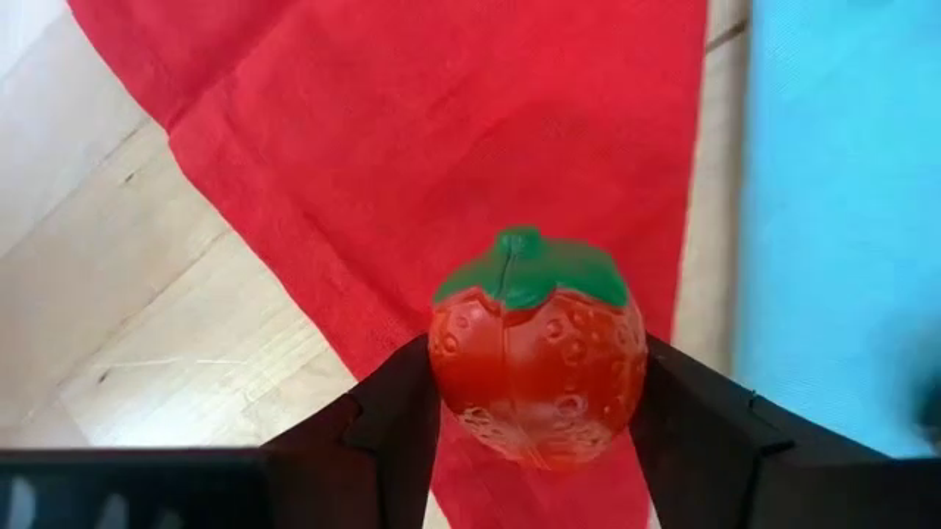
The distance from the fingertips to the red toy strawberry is 1.4 inches.
